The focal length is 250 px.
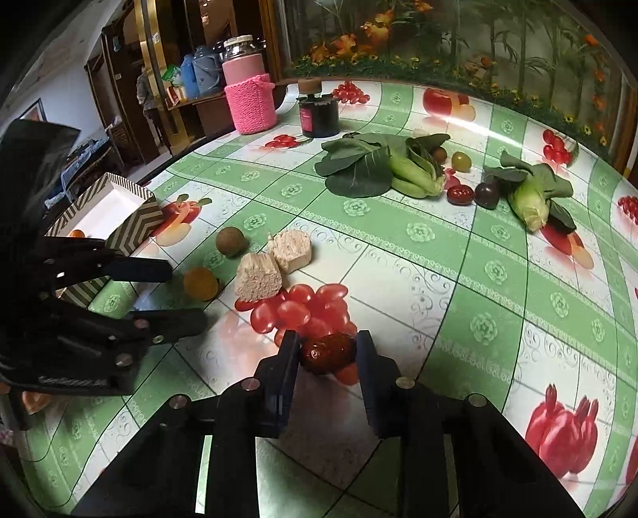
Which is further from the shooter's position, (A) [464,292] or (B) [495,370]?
(A) [464,292]

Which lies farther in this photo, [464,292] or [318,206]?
[318,206]

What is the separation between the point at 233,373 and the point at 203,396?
0.95 inches

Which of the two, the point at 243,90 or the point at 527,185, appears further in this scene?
the point at 243,90

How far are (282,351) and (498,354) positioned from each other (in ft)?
0.41

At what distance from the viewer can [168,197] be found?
0.850 feet

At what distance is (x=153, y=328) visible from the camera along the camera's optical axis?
0.10 metres

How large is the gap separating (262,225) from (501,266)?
0.20 meters

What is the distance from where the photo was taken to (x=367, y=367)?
8.8 centimetres

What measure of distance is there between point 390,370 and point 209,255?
16.3 centimetres

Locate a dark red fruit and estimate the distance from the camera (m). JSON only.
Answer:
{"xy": [328, 354], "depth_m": 0.110}

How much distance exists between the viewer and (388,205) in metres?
0.20

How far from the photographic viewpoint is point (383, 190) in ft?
0.70

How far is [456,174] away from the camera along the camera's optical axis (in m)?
0.24

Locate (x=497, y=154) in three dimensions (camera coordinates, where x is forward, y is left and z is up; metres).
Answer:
(0.266, -0.255, 0.179)

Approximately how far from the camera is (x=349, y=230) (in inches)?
7.32

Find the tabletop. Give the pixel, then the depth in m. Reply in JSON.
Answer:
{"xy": [459, 255], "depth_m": 0.163}

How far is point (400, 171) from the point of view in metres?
0.20

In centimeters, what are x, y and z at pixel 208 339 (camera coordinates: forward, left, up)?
(13.8, 7.3, -4.1)
